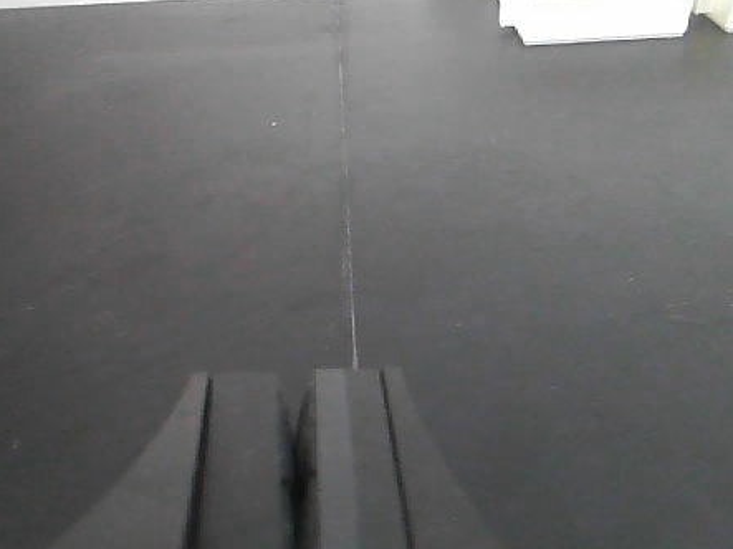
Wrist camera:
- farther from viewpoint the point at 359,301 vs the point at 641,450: the point at 359,301
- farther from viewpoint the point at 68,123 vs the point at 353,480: the point at 68,123
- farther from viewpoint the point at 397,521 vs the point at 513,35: the point at 513,35
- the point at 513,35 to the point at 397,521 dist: 66.4 centimeters
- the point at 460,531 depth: 8.4 centimeters
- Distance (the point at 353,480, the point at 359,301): 30.7 centimeters
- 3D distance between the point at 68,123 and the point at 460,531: 56.9 centimeters
